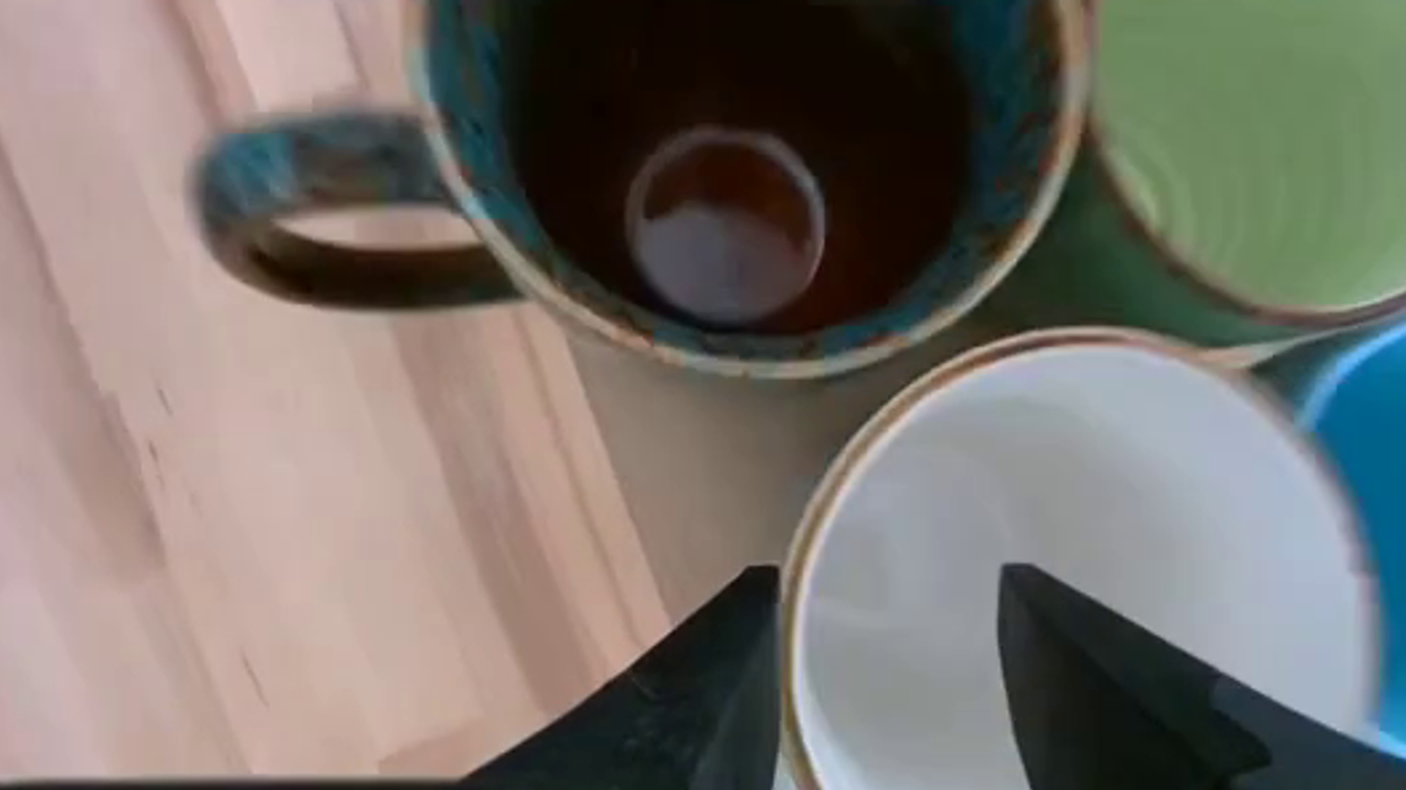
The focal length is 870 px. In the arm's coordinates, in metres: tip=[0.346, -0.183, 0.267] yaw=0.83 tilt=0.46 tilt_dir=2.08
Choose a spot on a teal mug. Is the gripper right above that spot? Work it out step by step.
Teal mug: pixel (358, 158)
Where the gripper would land: (748, 534)
Offset right in the image: about -0.077 m
Offset up in the image: about 0.064 m
Image right, in the arm's axes = (cos(yaw), sin(yaw)) = (cos(0.83), sin(0.83)) = (0.675, 0.738)
Image up, in the arm's axes = (-sin(yaw), cos(yaw)) = (-0.738, 0.675)
Move = offset right * image right + offset up * image up = -0.077 * (0.675, 0.738) + 0.064 * (-0.738, 0.675) = (-0.099, -0.014) m
Goal = tip + move = (0.346, -0.183) + (-0.099, -0.014) = (0.247, -0.197) m
Distance to move = sqrt((-0.099)^2 + (-0.014)^2) = 0.100 m
Lined up (within 0.02 m)? 0.100 >= 0.02, so no
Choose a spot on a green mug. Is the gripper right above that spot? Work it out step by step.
Green mug: pixel (1295, 164)
Where the gripper would land: (748, 534)
Offset right in the image: about 0.096 m
Offset up in the image: about 0.082 m
Image right, in the arm's axes = (cos(yaw), sin(yaw)) = (cos(0.83), sin(0.83)) = (0.675, 0.738)
Image up, in the arm's axes = (-sin(yaw), cos(yaw)) = (-0.738, 0.675)
Move = offset right * image right + offset up * image up = 0.096 * (0.675, 0.738) + 0.082 * (-0.738, 0.675) = (0.004, 0.126) m
Goal = tip + move = (0.346, -0.183) + (0.004, 0.126) = (0.350, -0.057) m
Distance to move = sqrt(0.004^2 + 0.126^2) = 0.126 m
Lined up (within 0.02 m)? 0.126 >= 0.02, so no
